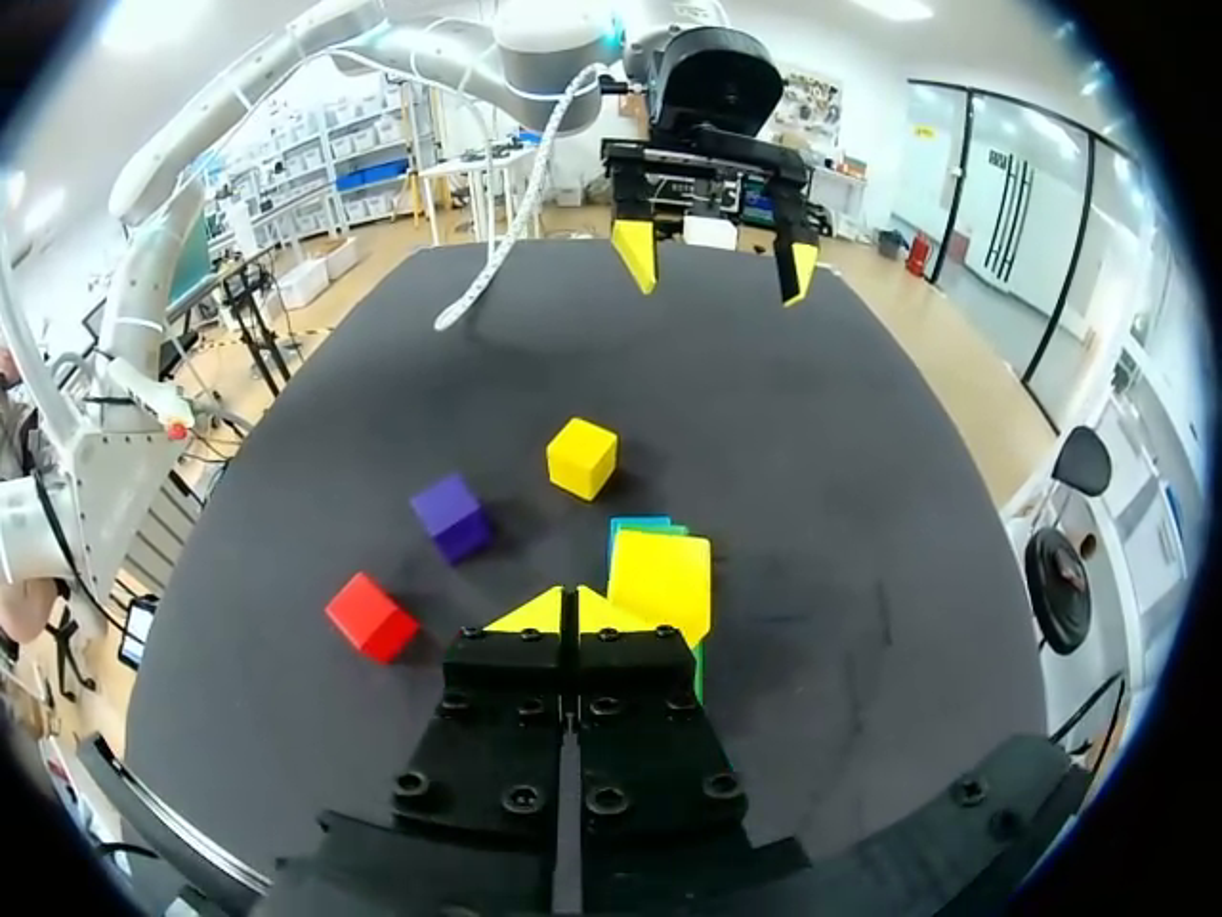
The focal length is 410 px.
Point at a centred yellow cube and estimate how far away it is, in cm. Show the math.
Location: (583, 447)
Edges: (565, 487), (596, 426)
Size in pixels = sqrt((596 - 565)**2 + (487 - 426)**2) = 68 px
Physical size ~ 4.0 cm
Distance = focal length * physical size / size in pixels = 410 * 4.0 / 68 = 24.1 cm
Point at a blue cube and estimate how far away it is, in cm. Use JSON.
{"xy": [447, 507], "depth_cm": 19.8}
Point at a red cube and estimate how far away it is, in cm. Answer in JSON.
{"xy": [375, 625], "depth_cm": 15.2}
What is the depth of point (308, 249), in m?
3.109
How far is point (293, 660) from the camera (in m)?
0.157
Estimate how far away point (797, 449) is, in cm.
26.1
